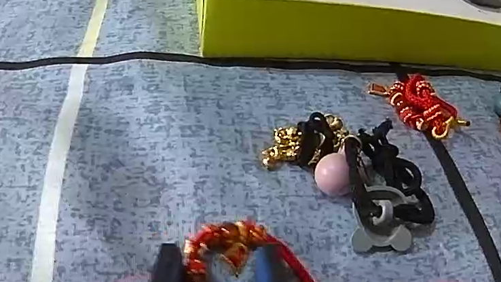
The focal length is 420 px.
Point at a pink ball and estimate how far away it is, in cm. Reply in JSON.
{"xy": [330, 173], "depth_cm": 13.9}
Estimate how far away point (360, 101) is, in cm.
17.7
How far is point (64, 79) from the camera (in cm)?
17.3
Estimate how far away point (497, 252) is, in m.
0.127
